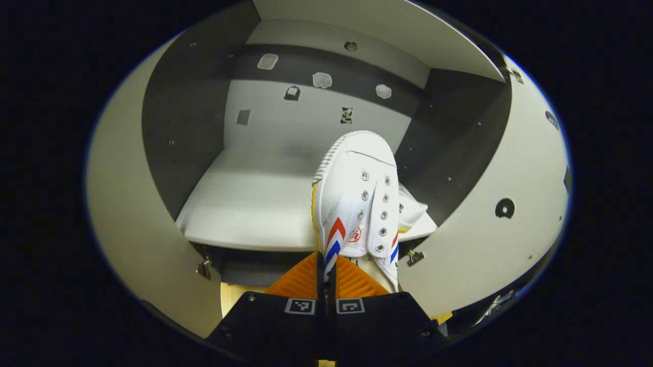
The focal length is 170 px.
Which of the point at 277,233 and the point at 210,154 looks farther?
the point at 210,154

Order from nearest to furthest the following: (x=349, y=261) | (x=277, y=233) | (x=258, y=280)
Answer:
1. (x=349, y=261)
2. (x=277, y=233)
3. (x=258, y=280)

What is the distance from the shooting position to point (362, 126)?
37.7cm

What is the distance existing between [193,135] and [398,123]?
463 mm

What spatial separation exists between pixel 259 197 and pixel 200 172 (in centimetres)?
13.5

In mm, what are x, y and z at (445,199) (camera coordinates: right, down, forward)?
(262, 33, 288)

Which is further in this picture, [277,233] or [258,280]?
[258,280]

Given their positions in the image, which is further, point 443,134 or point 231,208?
point 443,134

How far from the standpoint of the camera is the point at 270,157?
35.5cm

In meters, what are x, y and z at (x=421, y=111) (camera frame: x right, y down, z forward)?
(0.257, -0.228, 0.343)

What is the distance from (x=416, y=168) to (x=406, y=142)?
9.2cm

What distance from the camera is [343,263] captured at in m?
0.118

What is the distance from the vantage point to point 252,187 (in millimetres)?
256

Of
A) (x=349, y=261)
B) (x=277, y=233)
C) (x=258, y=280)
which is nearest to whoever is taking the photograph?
(x=349, y=261)

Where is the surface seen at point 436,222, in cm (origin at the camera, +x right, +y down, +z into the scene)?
(25.6, 9.7, 30.9)

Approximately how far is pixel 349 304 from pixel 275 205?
0.201m

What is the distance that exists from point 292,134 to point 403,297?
386 millimetres

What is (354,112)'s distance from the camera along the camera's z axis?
347 millimetres

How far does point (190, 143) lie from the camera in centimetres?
17.7

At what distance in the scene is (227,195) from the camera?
0.729 ft

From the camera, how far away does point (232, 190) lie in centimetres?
23.5

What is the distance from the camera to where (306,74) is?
264mm

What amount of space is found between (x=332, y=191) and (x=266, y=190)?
0.168 metres
